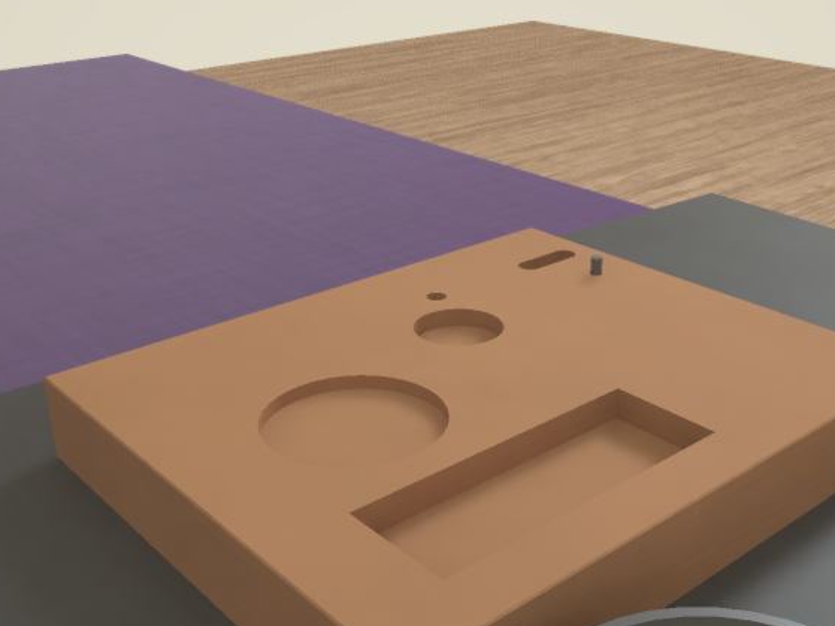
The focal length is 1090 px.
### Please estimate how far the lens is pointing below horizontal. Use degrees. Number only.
23

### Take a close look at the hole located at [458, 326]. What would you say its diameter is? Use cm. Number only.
3

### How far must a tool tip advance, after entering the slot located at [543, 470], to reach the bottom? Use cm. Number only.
1

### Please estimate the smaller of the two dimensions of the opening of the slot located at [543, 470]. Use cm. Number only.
3

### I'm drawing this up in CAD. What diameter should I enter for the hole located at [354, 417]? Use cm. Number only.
5

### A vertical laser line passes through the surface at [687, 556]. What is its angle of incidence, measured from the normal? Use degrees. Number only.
90

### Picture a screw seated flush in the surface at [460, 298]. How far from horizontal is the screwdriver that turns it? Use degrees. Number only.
90

